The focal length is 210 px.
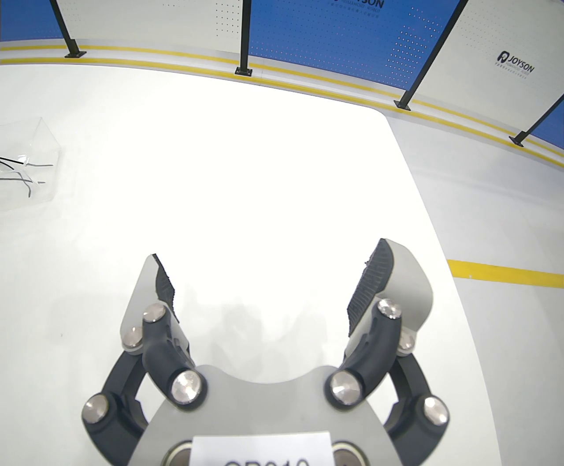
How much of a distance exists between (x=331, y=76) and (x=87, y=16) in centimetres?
198.2

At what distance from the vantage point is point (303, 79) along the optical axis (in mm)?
1896

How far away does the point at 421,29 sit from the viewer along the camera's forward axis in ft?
4.89

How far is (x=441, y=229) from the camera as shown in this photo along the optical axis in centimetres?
126.5

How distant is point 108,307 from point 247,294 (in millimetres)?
113

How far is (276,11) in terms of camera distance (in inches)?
58.29

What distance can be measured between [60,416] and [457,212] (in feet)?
6.10

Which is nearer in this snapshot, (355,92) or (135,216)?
(135,216)

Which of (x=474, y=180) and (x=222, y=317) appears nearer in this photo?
(x=222, y=317)

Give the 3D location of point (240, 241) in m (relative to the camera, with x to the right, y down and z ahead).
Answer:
(-0.036, 0.011, 0.224)

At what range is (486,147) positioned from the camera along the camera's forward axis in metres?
2.01

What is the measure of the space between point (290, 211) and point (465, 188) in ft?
6.33

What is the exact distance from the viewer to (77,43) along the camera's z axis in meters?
1.61

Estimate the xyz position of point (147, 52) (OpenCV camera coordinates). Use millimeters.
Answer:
(-1054, -1492, 1702)

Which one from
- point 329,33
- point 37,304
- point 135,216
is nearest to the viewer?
point 37,304

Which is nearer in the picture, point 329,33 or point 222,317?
point 222,317

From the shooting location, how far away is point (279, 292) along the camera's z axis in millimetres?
201

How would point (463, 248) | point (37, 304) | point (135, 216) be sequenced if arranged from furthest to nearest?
1. point (463, 248)
2. point (135, 216)
3. point (37, 304)

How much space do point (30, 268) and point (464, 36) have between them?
267.3 centimetres

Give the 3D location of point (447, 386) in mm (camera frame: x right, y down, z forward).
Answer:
(148, 132, 174)

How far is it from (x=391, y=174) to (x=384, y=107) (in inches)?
84.50

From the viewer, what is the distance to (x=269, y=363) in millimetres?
168

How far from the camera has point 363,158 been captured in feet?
1.11
